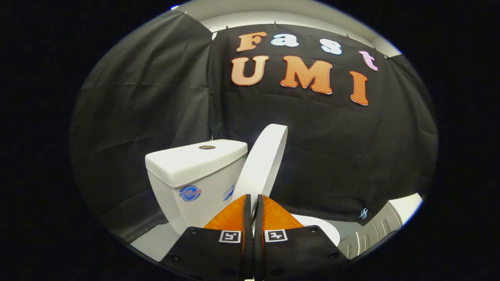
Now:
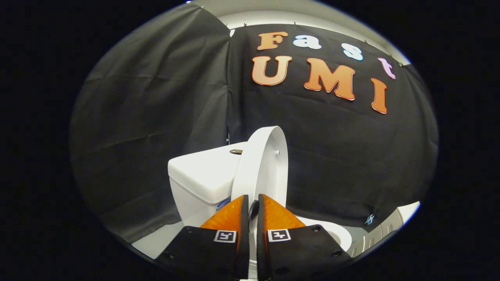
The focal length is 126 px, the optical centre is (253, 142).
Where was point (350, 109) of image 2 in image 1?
[328, 103]
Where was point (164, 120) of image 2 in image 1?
[150, 123]
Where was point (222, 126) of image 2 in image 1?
[205, 127]
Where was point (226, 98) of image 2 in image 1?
[207, 100]
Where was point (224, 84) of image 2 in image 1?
[205, 87]
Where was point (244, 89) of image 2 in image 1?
[225, 90]
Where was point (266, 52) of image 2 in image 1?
[244, 53]
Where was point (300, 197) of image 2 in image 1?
[285, 193]
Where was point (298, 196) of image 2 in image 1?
[283, 192]
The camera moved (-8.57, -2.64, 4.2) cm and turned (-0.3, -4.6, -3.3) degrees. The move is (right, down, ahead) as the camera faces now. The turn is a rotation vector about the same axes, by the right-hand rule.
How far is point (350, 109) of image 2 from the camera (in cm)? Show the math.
Same point in image 1: (328, 103)
Lens distortion: too large to triangulate
Depth: about 78.9 cm
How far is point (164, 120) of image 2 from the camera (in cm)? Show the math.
Same point in image 1: (150, 123)
Lens distortion: too large to triangulate
Depth: about 77.8 cm
